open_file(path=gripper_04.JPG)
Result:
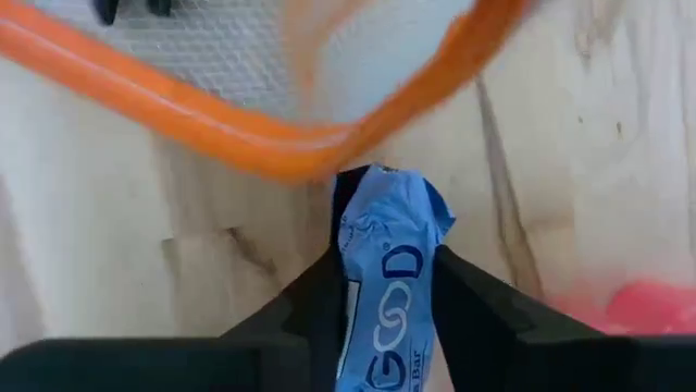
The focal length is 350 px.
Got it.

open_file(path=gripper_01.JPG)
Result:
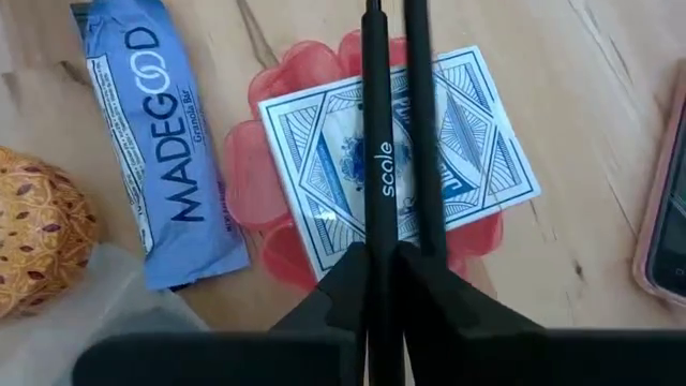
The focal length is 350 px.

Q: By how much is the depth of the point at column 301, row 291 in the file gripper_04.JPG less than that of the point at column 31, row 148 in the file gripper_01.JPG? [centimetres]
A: 7.3 centimetres
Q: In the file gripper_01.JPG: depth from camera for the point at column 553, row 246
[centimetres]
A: 17.6 centimetres
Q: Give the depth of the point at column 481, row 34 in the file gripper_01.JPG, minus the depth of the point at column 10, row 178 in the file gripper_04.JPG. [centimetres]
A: 8.1 centimetres
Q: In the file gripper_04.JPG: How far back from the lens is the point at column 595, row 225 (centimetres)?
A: 10.9 centimetres
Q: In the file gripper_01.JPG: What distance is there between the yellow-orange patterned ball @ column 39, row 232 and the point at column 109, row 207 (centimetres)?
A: 4.0 centimetres
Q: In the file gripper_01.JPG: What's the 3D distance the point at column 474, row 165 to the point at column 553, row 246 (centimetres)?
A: 8.4 centimetres
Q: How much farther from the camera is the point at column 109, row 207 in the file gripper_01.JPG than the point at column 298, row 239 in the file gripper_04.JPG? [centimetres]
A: 3.6 centimetres
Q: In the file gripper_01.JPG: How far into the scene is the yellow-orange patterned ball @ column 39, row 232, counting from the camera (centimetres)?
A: 10.7 centimetres
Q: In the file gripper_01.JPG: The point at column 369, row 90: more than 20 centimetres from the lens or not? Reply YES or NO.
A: NO
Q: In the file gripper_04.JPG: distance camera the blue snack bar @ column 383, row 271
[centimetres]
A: 9.2 centimetres
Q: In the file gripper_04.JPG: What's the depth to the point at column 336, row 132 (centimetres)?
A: 10.7 centimetres
